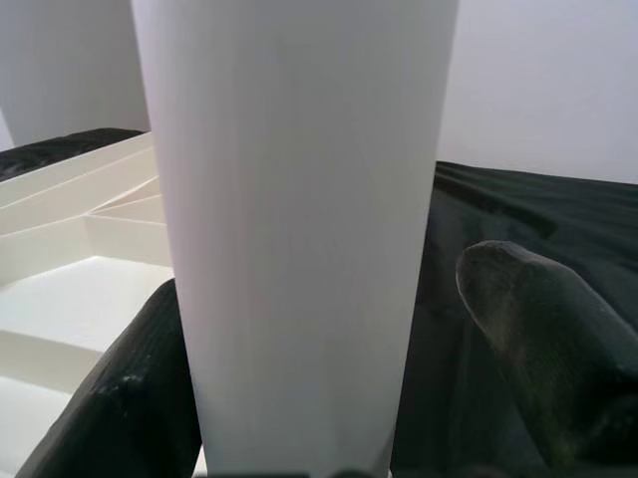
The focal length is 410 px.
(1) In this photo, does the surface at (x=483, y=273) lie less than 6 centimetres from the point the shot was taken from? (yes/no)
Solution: no
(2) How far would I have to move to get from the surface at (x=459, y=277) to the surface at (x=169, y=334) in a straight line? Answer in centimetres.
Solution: roughly 6.8 centimetres
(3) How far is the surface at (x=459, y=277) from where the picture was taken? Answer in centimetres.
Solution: roughly 9.9 centimetres
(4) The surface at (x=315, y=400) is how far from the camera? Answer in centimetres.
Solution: roughly 6.2 centimetres
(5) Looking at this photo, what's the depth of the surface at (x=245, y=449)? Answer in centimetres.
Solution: roughly 6.7 centimetres
